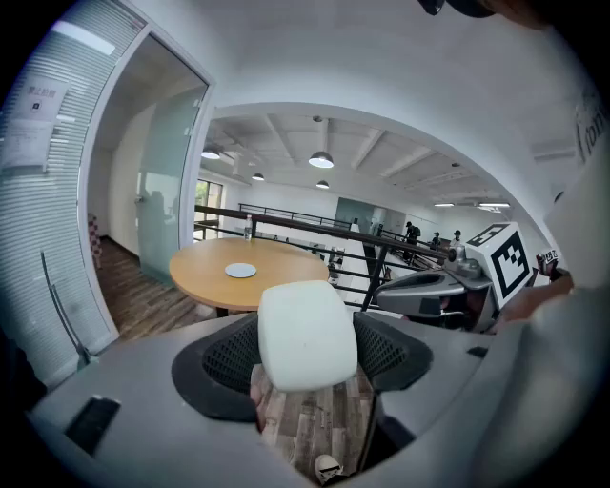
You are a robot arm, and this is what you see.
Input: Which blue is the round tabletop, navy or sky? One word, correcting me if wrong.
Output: Tan
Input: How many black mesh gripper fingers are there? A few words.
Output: Two mesh fingers
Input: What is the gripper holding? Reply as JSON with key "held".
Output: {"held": "pale rounded block"}
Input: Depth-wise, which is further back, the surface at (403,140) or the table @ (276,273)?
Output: The surface at (403,140)
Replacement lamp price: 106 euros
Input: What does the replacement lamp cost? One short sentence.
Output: The replacement lamp costs 106 euros.
